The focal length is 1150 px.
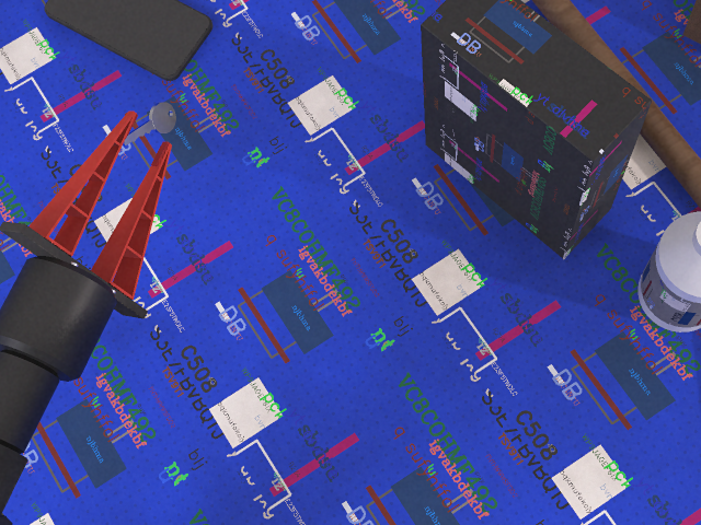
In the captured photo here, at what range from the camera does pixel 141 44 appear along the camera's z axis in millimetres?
1018

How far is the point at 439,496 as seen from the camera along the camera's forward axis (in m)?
0.88

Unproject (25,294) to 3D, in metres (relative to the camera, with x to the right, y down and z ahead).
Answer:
(-0.191, 0.019, 0.680)

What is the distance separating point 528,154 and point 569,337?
0.17m

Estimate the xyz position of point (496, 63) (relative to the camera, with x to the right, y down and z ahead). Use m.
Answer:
(0.098, -0.133, 0.770)

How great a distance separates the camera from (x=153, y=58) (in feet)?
3.32

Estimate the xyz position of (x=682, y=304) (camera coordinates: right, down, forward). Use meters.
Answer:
(0.245, 0.031, 0.842)

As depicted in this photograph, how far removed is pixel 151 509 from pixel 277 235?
0.795 feet

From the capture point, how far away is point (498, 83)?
765 millimetres

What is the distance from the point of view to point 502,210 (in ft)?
3.12

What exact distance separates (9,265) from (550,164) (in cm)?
46.4

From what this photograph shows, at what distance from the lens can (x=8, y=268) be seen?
97.0cm

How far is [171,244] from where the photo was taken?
3.167 feet

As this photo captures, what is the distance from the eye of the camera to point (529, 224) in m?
0.93

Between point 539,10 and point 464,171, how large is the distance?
17.3 cm

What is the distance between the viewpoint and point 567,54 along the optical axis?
768mm
